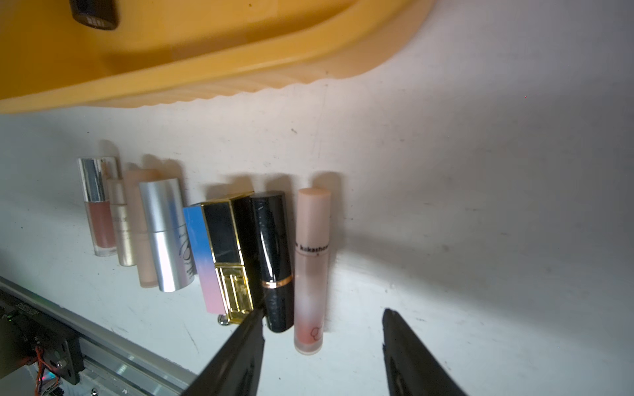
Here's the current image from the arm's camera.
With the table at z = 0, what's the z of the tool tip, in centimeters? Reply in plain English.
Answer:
The fingertips are 4.1 centimeters off the table.
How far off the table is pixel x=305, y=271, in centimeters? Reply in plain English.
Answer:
Relative to the table, the height of pixel x=305, y=271 is 1.7 centimeters.
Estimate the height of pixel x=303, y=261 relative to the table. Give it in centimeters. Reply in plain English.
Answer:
Relative to the table, the height of pixel x=303, y=261 is 1.7 centimeters.
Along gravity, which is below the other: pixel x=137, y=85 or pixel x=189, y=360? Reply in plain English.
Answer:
The one that's lower is pixel x=189, y=360.
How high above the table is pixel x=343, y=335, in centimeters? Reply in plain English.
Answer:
Pixel x=343, y=335 is 0.0 centimeters above the table.
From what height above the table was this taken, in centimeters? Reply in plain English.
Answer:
The camera is 11.8 centimeters above the table.
